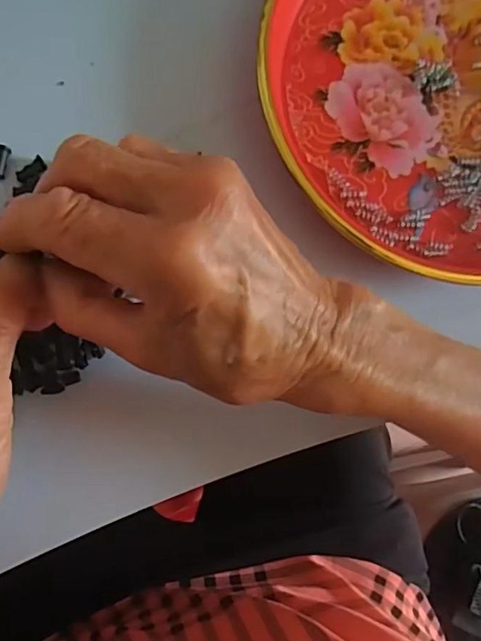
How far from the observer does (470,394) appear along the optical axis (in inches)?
8.64

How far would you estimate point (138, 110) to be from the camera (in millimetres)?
307

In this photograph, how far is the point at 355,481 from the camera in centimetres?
43.7

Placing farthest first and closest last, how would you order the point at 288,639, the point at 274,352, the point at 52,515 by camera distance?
the point at 288,639 → the point at 52,515 → the point at 274,352

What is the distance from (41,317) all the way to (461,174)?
24.2 cm

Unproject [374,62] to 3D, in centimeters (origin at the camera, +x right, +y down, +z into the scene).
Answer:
(7.2, -13.9, 32.9)

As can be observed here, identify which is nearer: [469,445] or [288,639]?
[469,445]

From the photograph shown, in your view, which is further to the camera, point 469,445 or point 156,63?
point 156,63

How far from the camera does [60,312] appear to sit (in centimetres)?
19.6

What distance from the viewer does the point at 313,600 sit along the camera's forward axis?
361 millimetres

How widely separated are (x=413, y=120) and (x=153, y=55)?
0.146 metres

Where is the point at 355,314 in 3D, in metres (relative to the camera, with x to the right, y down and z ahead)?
(0.042, -0.001, 0.210)

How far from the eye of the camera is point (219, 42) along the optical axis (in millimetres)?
321

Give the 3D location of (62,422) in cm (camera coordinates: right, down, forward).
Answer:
(-9.1, 5.2, 26.8)

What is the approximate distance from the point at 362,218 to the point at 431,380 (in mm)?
121

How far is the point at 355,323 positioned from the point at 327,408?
0.109 feet

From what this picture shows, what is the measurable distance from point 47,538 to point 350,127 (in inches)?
10.57

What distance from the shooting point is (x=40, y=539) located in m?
0.250

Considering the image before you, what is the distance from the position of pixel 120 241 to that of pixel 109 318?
0.134 feet

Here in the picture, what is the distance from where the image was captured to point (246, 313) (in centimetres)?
17.2

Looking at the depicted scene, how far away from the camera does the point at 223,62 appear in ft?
1.048

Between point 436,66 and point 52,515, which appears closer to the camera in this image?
point 52,515

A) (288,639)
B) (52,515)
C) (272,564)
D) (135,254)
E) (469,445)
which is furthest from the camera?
(272,564)
